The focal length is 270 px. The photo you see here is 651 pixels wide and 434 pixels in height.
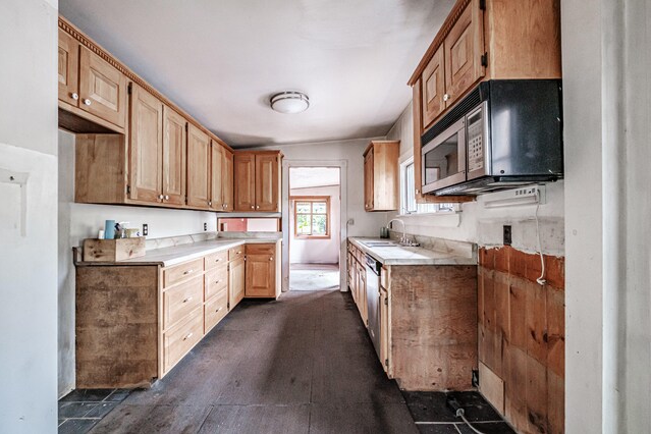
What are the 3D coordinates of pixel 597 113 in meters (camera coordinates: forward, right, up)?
(0.99, 0.99, 0.38)

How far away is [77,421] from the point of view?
1.64 metres

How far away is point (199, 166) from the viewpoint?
124 inches

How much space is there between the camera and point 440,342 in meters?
1.92

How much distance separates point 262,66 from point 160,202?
146 centimetres

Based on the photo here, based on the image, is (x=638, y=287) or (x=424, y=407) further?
(x=424, y=407)

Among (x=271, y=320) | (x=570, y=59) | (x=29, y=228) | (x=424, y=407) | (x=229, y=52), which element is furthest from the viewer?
(x=271, y=320)

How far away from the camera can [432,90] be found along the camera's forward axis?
1757 mm

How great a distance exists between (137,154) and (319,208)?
6073mm

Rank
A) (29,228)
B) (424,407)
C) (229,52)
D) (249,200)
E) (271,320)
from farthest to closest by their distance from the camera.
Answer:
(249,200) → (271,320) → (229,52) → (424,407) → (29,228)

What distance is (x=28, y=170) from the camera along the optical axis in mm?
785

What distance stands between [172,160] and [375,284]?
2208 mm

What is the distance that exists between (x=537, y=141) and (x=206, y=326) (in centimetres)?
295

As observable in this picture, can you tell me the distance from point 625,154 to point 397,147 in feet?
9.54

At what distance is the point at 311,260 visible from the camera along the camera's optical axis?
25.7 feet

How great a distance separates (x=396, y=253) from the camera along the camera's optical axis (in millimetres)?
2294

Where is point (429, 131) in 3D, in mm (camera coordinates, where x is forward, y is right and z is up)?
(1785, 682, 558)

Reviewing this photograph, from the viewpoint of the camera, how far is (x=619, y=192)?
0.95 metres

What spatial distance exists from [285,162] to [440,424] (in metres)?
3.97

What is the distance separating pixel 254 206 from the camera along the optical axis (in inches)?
170

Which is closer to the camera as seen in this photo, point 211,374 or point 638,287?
point 638,287

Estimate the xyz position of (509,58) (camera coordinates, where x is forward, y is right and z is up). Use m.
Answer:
(1.17, 0.80, 0.68)
